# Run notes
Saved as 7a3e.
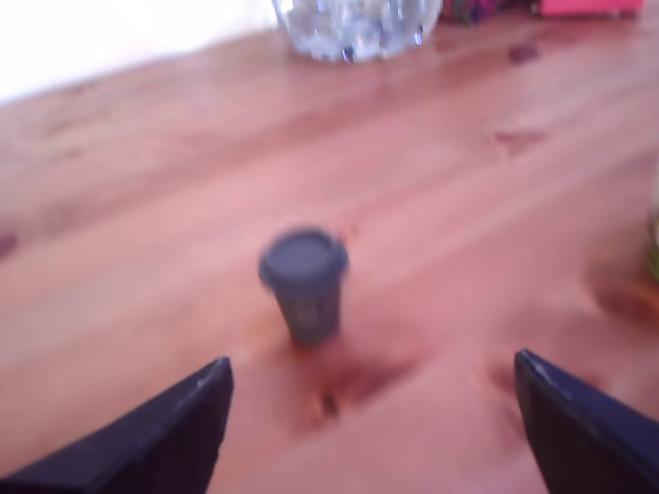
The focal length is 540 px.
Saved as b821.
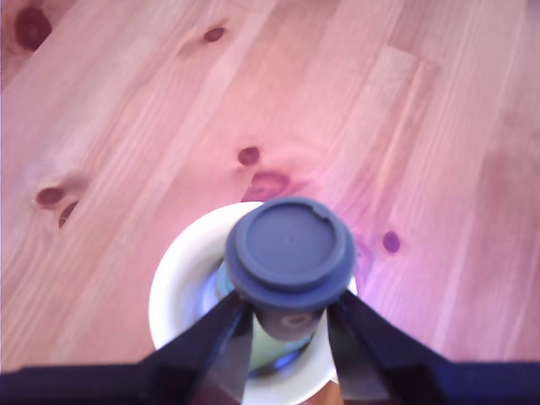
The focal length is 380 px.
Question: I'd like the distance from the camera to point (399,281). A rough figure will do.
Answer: 234 millimeters.

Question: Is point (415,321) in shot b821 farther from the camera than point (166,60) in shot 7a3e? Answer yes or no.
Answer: No.

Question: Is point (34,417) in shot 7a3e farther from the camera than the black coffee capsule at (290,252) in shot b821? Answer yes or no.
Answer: Yes.

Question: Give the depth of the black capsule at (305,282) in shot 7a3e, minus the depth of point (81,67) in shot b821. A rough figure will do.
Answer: -70 millimeters.

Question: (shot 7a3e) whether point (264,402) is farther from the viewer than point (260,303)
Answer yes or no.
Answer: No.

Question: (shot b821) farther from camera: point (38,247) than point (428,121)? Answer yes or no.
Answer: No.

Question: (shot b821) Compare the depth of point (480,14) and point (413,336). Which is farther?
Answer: Point (480,14).

